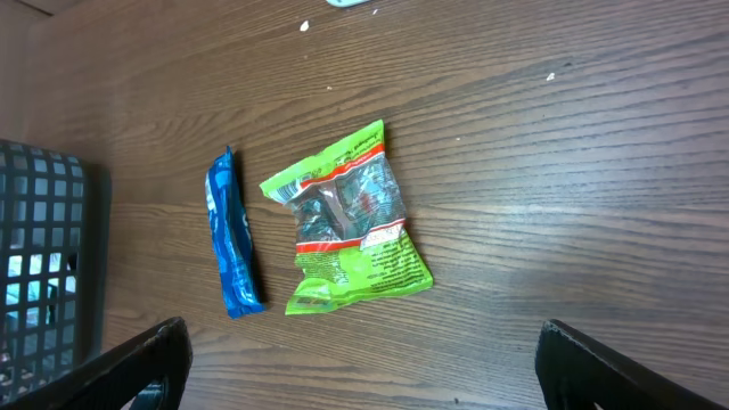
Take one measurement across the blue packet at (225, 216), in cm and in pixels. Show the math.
Actual size: about 18.6 cm
Edge pixels: (215, 160), (245, 314)
Apparent size = sqrt((245 - 215)^2 + (314 - 160)^2) = 157 px
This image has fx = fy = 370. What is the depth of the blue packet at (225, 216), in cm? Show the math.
Depth = focal length * actual size / apparent size = 370 * 18.6 / 157 = 43.8 cm
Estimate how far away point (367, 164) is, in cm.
33.8
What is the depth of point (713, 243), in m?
0.246
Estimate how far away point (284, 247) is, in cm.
42.2
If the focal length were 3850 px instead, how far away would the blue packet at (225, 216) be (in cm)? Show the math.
Depth = focal length * actual size / apparent size = 3850 * 18.6 / 157 = 456.1 cm
